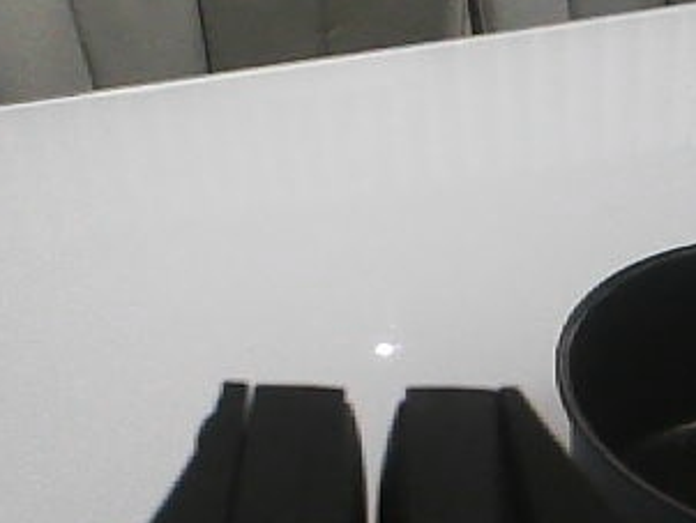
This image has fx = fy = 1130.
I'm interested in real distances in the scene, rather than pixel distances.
**Question:** How far does the spot at (657,203) sit from the spot at (664,402)?
**Answer:** about 21.3cm

**Question:** Is the spot at (240,349) or is the spot at (641,452) the farther one from the camera?
**Answer:** the spot at (240,349)

**Question:** How far away from the viewer does the spot at (392,468) sit?
**Answer:** about 10.1cm

**Question:** From this vantage point, how far off is the spot at (450,434)?
**Answer:** about 10.3cm

**Question:** Which is further into the scene, the spot at (664,402) or the spot at (657,203)?
**Answer:** the spot at (657,203)

**Question:** How far from the camera would you say the spot at (227,279) is?
**Answer:** about 62.4cm

**Question:** distance the spot at (450,434) and the spot at (227,279)
**Answer:** about 52.6cm

